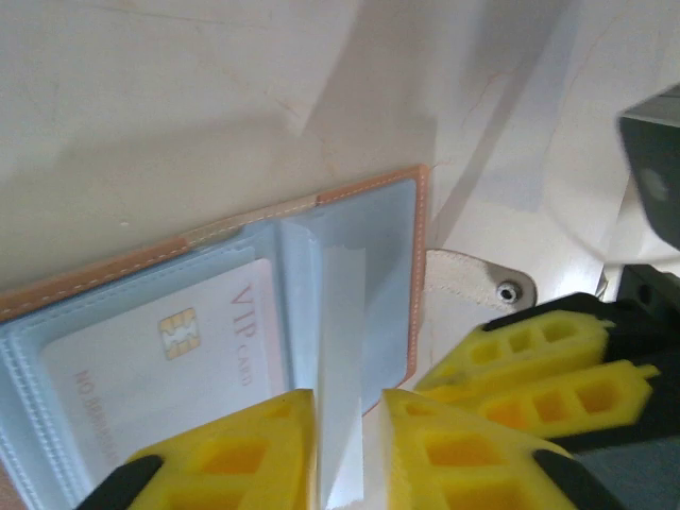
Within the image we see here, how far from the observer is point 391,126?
0.15 meters

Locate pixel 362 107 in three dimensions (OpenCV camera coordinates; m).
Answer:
(0.007, -0.047, 0.135)

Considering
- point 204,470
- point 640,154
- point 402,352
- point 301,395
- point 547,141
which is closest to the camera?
point 204,470

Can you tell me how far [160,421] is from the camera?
0.10m

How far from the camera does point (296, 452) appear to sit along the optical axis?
67mm

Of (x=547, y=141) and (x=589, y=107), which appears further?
(x=589, y=107)

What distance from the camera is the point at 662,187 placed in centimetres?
11.5

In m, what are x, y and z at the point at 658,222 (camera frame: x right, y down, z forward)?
(0.097, -0.010, 0.127)

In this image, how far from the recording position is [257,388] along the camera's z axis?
0.12m

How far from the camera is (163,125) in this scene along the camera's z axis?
0.09m

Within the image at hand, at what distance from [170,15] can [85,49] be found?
0.062ft

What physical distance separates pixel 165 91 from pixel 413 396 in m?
0.08

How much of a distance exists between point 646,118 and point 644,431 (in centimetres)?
7.7

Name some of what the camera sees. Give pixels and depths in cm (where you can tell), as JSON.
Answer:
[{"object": "pale card", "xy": [175, 329], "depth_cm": 9.9}, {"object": "clear pocket leaf", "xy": [342, 308]}]

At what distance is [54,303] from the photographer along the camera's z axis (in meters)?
0.08

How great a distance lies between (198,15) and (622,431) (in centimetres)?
13.3

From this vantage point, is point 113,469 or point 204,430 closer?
point 204,430

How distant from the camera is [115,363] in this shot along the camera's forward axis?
9.0 cm
